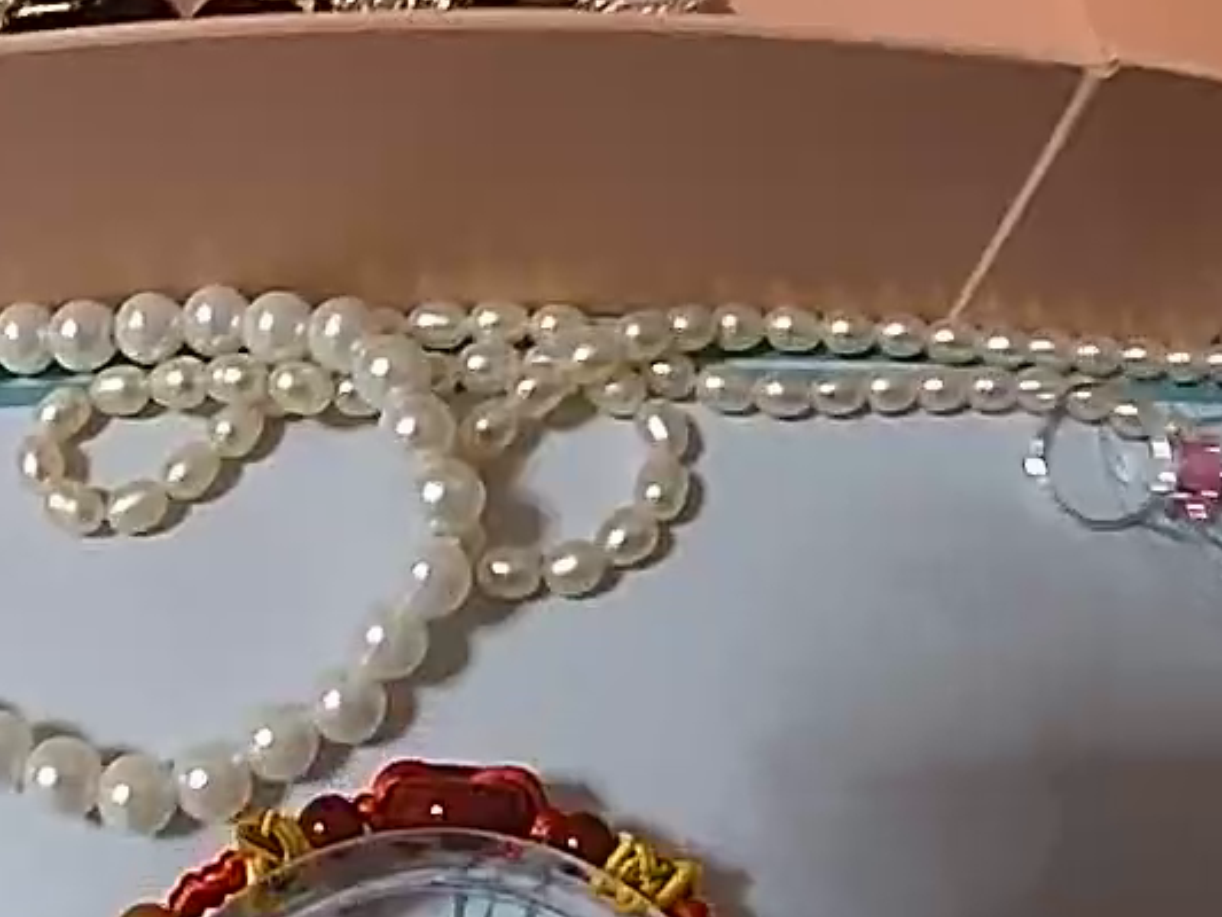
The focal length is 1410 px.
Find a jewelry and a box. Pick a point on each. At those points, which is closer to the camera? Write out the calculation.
Jewelry: pixel (221, 354), depth ≈ 14.9 cm
Box: pixel (1035, 65), depth ≈ 11.0 cm
Compare the depths: 11.0 < 14.9
Closer: box
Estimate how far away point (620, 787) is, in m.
0.137
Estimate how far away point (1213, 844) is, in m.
0.134
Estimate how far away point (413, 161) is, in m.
0.128
